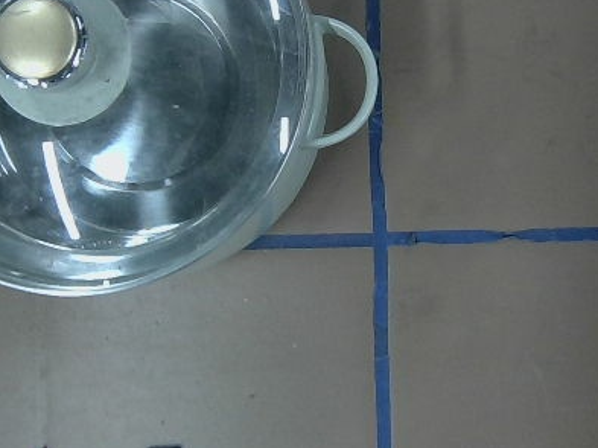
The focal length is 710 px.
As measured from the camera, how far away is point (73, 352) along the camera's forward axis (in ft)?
1.695

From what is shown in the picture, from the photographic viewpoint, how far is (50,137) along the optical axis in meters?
0.434

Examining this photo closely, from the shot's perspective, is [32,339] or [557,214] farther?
[32,339]

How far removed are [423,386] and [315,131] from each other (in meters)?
0.212

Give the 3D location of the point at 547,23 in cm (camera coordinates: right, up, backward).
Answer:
(17.3, 14.0, -48.1)

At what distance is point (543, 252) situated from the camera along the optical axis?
0.485 metres

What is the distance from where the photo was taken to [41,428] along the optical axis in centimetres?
51.9

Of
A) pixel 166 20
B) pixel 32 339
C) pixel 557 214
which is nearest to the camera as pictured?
pixel 166 20

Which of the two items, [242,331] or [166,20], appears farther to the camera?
[242,331]

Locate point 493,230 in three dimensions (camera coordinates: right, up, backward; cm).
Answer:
(13.6, -0.5, -48.7)

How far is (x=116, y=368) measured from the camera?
1.685ft

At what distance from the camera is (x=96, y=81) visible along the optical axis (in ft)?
1.083

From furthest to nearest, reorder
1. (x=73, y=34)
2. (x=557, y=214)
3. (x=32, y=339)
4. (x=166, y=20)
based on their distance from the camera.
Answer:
(x=32, y=339), (x=557, y=214), (x=166, y=20), (x=73, y=34)

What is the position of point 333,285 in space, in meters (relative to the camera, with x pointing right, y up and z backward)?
(0.025, -0.043, -0.498)

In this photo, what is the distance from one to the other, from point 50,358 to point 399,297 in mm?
252

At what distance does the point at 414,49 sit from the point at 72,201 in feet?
0.817

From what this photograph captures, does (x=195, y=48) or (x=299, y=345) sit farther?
(x=299, y=345)

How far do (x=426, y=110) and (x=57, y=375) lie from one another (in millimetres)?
323

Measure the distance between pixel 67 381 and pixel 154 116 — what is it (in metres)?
0.207

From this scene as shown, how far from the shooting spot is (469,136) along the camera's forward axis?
0.488 m

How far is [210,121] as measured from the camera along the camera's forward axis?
0.449 m

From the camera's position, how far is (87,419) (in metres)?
0.516

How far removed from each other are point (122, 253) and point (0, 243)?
0.069 meters
